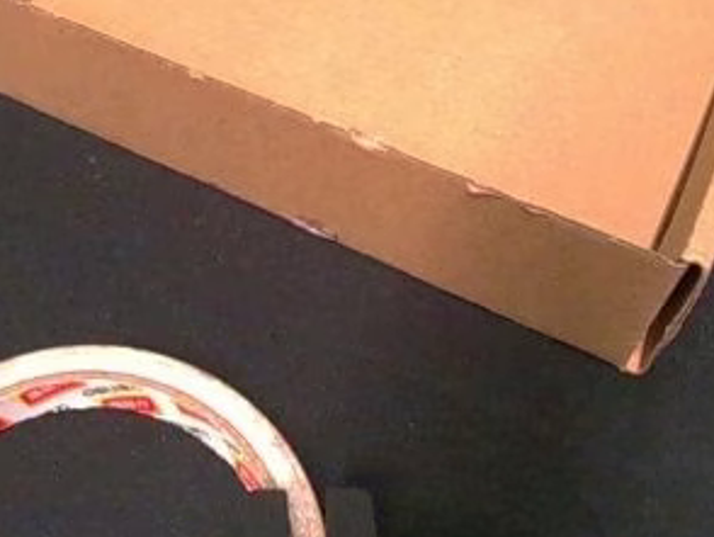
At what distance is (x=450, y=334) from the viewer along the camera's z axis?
0.715ft

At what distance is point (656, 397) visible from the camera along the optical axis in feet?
0.699

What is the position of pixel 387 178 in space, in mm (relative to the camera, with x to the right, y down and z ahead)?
(6, -19, 203)

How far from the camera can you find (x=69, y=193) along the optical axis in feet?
0.765

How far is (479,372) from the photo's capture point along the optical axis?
21.3cm

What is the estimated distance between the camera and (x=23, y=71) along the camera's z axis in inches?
9.37

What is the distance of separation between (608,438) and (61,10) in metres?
0.189

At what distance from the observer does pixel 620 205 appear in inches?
9.57

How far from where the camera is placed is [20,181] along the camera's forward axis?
0.234m

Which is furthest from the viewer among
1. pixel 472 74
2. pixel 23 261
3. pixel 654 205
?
pixel 472 74

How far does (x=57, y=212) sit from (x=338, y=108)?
79 mm

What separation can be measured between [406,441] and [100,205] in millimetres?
94

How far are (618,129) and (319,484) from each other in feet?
0.421

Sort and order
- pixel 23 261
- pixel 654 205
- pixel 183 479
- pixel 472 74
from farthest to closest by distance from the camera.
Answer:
pixel 472 74 > pixel 654 205 > pixel 23 261 > pixel 183 479

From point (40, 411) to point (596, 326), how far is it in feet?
0.390

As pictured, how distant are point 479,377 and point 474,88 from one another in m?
0.089

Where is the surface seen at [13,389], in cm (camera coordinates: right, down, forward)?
(-7.0, 2.5, 19.1)

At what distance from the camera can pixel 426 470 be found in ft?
0.651

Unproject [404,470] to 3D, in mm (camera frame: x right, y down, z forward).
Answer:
(9, 41, 198)

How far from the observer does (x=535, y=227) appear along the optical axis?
19.4 cm

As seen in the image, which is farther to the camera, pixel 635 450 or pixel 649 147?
pixel 649 147

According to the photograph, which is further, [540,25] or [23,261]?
[540,25]
